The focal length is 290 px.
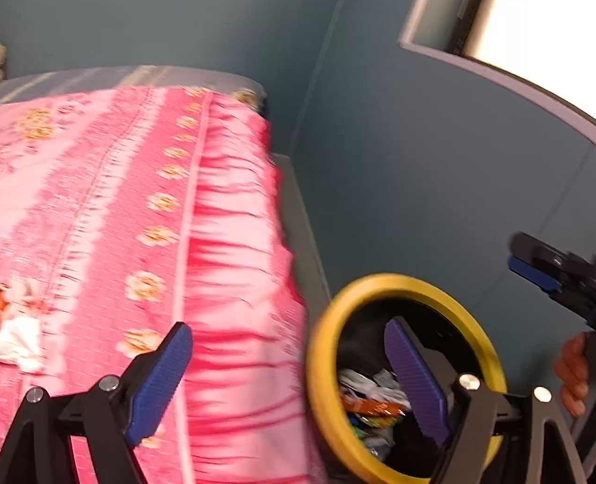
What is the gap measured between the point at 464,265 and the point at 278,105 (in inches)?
56.97

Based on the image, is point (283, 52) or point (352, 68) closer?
point (352, 68)

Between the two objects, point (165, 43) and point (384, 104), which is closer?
point (384, 104)

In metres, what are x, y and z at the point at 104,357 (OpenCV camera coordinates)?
(-0.203, 0.120, 0.234)

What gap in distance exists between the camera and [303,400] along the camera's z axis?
27.1 centimetres

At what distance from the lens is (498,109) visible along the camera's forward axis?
1.333 ft

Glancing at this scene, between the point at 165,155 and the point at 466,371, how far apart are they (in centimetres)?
66.5

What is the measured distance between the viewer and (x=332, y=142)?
1185 mm

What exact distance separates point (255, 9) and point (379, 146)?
43.32 inches

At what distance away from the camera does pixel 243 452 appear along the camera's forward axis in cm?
21.3

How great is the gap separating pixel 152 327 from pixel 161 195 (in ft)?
0.83

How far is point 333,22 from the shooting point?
49.00 inches

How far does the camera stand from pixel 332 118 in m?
1.21

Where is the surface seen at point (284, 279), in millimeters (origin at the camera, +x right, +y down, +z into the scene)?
(-20, 55, 422)

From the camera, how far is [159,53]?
1.21 metres

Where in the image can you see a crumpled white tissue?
[7, 337]

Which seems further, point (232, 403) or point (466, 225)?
point (466, 225)

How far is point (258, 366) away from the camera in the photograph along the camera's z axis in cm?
28.8
